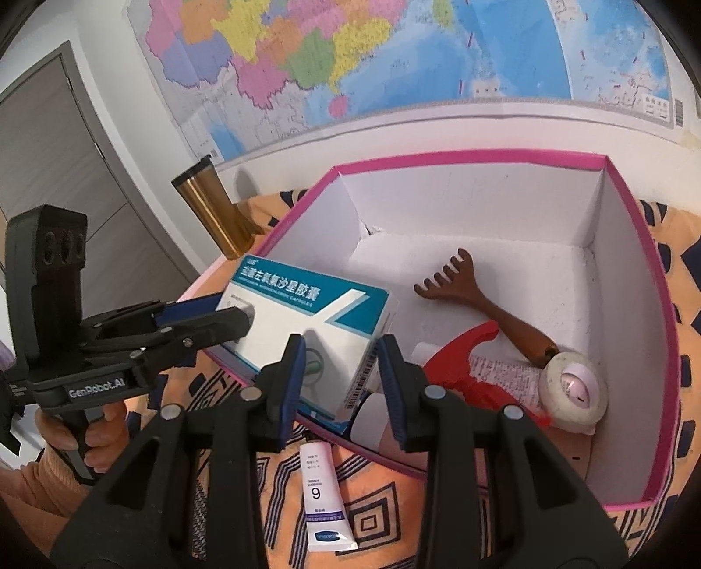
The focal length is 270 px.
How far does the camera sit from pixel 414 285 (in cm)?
24.2

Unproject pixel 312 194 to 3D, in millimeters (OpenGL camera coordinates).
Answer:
(-29, 85, -274)

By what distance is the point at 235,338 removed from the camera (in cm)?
14.8

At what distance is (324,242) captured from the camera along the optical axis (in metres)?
0.298

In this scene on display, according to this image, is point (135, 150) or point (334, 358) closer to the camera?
point (334, 358)

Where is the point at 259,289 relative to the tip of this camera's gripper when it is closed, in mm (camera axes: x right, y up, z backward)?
(-50, 27, -31)

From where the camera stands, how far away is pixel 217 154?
1.760ft

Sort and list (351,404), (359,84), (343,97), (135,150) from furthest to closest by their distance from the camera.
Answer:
1. (135,150)
2. (343,97)
3. (359,84)
4. (351,404)

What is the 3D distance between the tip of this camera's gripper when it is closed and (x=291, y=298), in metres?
0.039

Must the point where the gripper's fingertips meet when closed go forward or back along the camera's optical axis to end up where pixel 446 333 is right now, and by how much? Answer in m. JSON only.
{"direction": "forward", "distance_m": 0.083}

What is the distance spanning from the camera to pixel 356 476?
0.519 ft

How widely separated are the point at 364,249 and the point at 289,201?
0.570 feet

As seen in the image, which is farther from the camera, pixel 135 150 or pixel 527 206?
pixel 135 150

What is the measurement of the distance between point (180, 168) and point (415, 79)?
785 millimetres

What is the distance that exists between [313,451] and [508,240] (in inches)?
10.71

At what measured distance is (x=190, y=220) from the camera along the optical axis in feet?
3.367

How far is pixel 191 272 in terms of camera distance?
1.372m

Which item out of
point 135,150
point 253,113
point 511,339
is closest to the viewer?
point 511,339

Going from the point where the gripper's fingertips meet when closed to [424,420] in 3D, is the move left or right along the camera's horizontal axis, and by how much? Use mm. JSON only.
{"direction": "right", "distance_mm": 24}

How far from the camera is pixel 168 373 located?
0.321 meters

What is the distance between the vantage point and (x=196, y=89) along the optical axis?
15.72 inches

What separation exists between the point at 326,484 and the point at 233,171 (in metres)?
0.606

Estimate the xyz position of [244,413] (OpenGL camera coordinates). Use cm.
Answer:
(-2.8, -4.1, -6.8)

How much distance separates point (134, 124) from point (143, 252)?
677 millimetres

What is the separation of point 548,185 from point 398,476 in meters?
0.267

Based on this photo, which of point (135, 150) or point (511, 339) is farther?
point (135, 150)

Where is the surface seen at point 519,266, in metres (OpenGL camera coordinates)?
(0.175, 0.008, -0.220)
